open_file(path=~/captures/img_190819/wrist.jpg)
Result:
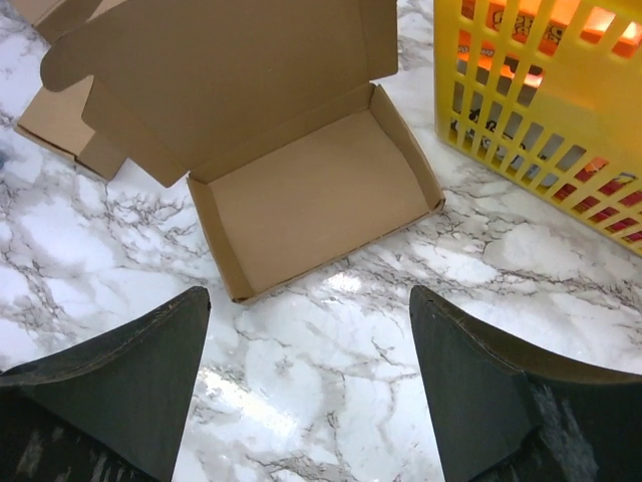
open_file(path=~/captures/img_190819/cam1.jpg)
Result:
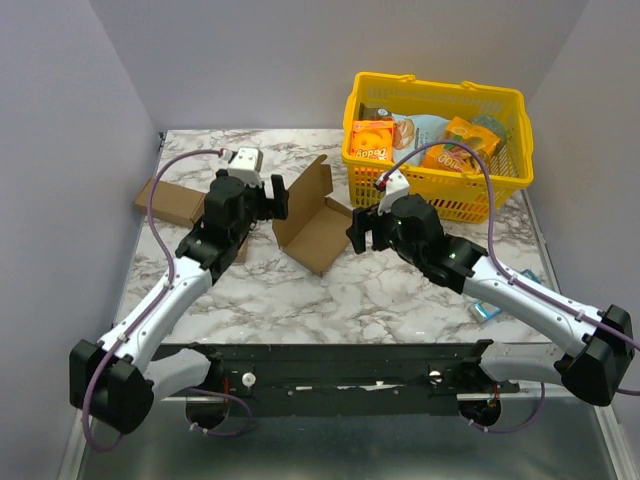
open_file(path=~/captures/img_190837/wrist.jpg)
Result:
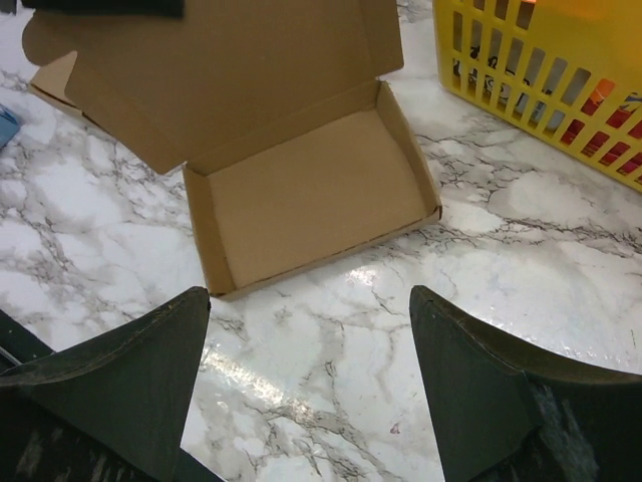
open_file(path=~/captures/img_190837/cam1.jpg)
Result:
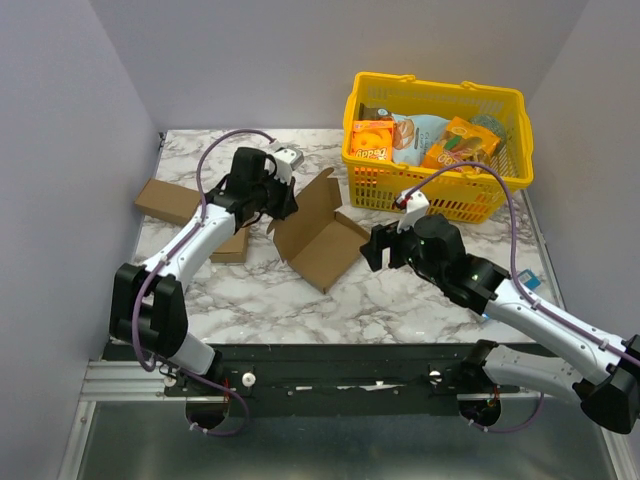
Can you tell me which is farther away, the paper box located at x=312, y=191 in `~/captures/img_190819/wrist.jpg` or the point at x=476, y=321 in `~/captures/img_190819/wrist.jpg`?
the paper box located at x=312, y=191 in `~/captures/img_190819/wrist.jpg`
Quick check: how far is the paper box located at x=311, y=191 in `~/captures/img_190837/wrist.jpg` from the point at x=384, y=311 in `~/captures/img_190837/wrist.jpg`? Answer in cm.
roughly 12.7 cm
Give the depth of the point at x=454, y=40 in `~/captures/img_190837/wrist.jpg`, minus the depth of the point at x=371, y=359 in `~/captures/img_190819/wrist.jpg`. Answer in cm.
-4.8 cm
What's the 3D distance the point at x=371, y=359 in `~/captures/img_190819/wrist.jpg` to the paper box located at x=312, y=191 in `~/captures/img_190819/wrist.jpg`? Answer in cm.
roughly 16.5 cm
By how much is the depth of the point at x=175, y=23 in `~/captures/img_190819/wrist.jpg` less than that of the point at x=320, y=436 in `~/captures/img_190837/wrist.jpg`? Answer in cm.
7.9 cm
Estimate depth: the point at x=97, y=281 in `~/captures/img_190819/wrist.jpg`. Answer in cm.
roughly 39.3 cm
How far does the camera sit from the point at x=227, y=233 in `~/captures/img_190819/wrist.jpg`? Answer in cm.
roughly 38.5 cm
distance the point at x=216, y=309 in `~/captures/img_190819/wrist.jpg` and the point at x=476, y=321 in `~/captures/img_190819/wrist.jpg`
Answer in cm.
roughly 30.3 cm
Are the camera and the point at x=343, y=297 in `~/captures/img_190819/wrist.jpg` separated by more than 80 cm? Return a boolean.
false
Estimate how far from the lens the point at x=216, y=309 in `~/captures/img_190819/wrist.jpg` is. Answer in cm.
roughly 36.9 cm
